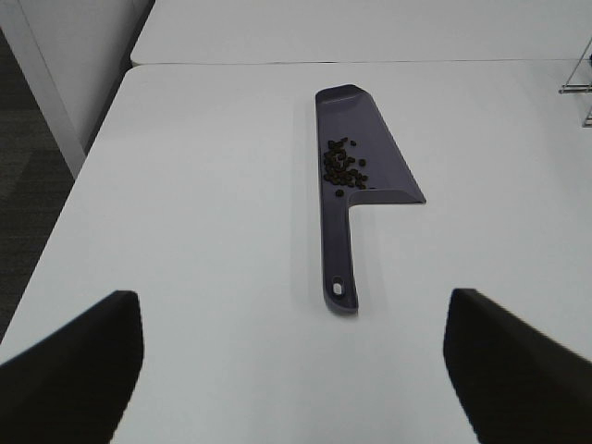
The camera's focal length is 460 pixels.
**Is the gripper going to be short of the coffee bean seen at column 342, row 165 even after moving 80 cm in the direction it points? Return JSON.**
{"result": false}

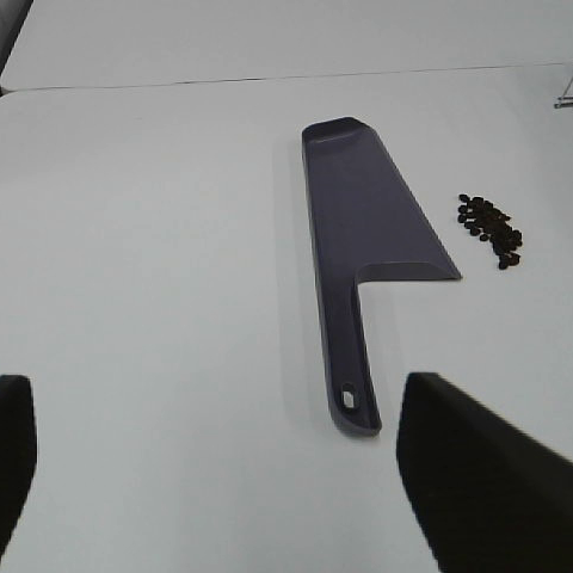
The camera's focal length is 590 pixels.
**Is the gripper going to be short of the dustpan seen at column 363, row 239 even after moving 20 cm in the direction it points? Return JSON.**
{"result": true}

